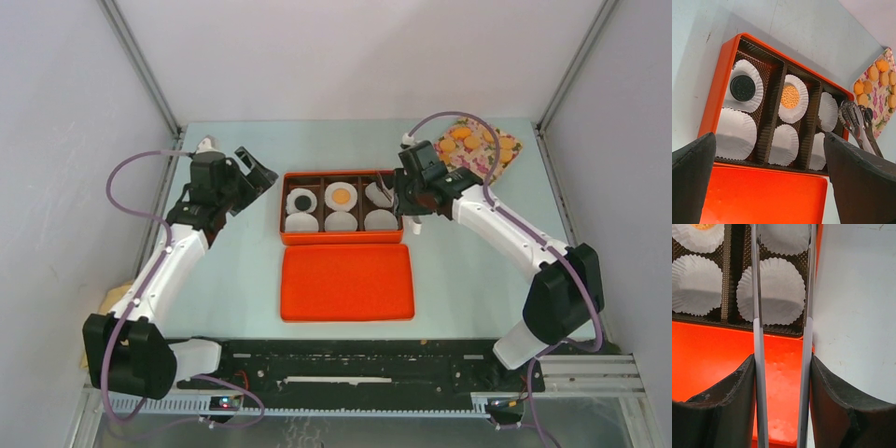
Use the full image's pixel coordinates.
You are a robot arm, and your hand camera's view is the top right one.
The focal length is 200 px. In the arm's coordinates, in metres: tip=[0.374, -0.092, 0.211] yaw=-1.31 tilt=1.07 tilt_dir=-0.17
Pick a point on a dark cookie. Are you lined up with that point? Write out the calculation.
Dark cookie: at (743, 88)
Where the gripper would land if lowered vertically: (692, 128)
Gap right in the image: about 0.081 m
Gap up in the image: about 0.067 m
Image right, in the arm's axes = (cos(yaw), sin(yaw)) = (cos(-1.31), sin(-1.31)) = (0.258, -0.966)
Image up, in the arm's axes = (-sin(yaw), cos(yaw)) = (0.966, 0.258)
Move = gap right * image right + gap up * image up = 0.081 * (0.258, -0.966) + 0.067 * (0.966, 0.258) = (0.086, -0.061) m
New position = tip + move = (0.374, -0.092) + (0.086, -0.061) = (0.460, -0.153) m
Length of the move = sqrt(0.086^2 + (-0.061)^2) = 0.105 m
Lined up (within 0.02 m)? 0.105 >= 0.02, so no
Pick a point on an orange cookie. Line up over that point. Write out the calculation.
Orange cookie: at (789, 96)
Where the gripper would land if lowered vertically: (692, 128)
Gap right in the image: about 0.189 m
Gap up in the image: about 0.061 m
Image right, in the arm's axes = (cos(yaw), sin(yaw)) = (cos(-1.31), sin(-1.31)) = (0.258, -0.966)
Image up, in the arm's axes = (-sin(yaw), cos(yaw)) = (0.966, 0.258)
Move = gap right * image right + gap up * image up = 0.189 * (0.258, -0.966) + 0.061 * (0.966, 0.258) = (0.108, -0.167) m
New position = tip + move = (0.374, -0.092) + (0.108, -0.167) = (0.482, -0.259) m
Length of the move = sqrt(0.108^2 + (-0.167)^2) = 0.199 m
Lined up to begin with (within 0.02 m)? 0.199 >= 0.02, so no
